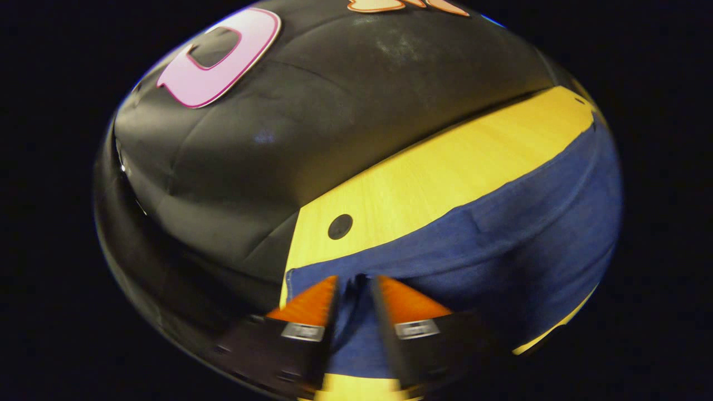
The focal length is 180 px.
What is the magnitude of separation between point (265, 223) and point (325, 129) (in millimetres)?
361

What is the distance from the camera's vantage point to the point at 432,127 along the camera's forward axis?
0.325m

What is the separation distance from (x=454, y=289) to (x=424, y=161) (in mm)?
251

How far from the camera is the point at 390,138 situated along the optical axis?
343 millimetres

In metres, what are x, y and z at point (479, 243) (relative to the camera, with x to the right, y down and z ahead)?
(0.128, 0.046, 0.149)

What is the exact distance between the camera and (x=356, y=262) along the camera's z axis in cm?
23.3

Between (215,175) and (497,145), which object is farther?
(215,175)

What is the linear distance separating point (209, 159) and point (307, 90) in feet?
0.941

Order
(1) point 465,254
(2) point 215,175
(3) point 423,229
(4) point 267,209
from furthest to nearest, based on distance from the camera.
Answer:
(4) point 267,209 → (2) point 215,175 → (3) point 423,229 → (1) point 465,254

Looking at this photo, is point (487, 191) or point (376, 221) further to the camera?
point (376, 221)

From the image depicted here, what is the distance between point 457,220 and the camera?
0.186 metres

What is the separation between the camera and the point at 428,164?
11.50 inches

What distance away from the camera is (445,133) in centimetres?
32.1

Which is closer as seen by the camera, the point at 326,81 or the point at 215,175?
the point at 326,81

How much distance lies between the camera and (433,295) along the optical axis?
14.3 cm

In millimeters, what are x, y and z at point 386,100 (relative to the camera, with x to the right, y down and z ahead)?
(56, -216, 272)

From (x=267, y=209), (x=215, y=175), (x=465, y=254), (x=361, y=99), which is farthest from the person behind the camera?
(x=267, y=209)

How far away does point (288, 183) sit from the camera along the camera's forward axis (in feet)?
1.320

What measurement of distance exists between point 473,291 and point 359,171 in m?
0.352

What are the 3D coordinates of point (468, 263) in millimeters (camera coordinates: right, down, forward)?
(112, 67, 144)

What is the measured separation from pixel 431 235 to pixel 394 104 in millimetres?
268

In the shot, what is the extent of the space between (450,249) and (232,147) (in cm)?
43.5

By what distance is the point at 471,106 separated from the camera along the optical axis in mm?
279
